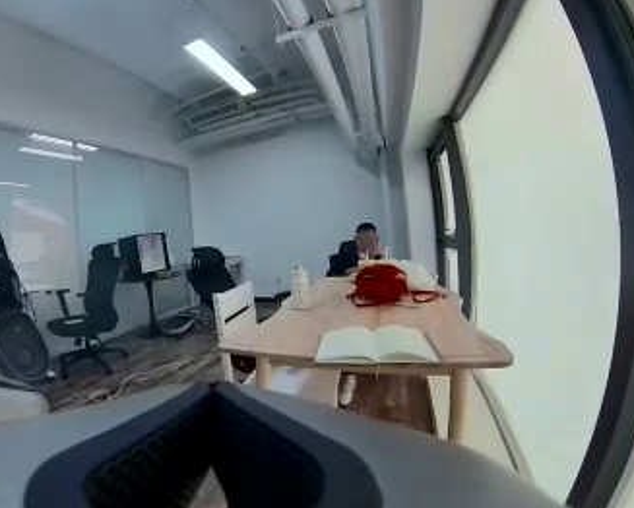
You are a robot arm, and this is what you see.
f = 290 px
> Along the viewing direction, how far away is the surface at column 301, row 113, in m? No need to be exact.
3.8 m
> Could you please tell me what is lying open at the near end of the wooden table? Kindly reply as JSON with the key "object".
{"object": "book"}
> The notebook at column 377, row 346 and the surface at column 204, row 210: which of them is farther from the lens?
the surface at column 204, row 210
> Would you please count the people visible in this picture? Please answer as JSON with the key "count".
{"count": 1}
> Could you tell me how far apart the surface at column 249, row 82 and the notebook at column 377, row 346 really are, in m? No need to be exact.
3.1 m
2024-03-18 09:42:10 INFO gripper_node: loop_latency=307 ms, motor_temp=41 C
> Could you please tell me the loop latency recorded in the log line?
307 ms
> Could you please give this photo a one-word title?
Office
